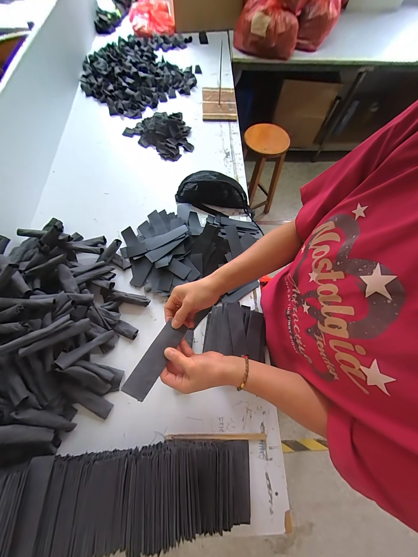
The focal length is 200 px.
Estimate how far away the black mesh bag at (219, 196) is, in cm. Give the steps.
Endpoints: (176, 191), (253, 216)
Actual size ≈ 32.5 cm
Size in pixels = √((253 − 176)² + (216 − 191)²) = 81 px
Distance = focal length × actual size ÷ size in pixels = 200 × 32.5 ÷ 81 = 80.2 cm
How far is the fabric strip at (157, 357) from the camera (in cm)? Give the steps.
Endpoints: (182, 325), (134, 398)
Actual size ≈ 16.6 cm
Size in pixels = √((182 − 134)² + (398 − 325)²) = 87 px
Distance = focal length × actual size ÷ size in pixels = 200 × 16.6 ÷ 87 = 38.2 cm
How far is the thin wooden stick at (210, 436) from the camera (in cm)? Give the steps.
Endpoints: (164, 436), (266, 436)
Actual size ≈ 27.7 cm
Size in pixels = 266 − 164 = 102 px
Distance = focal length × actual size ÷ size in pixels = 200 × 27.7 ÷ 102 = 54.3 cm
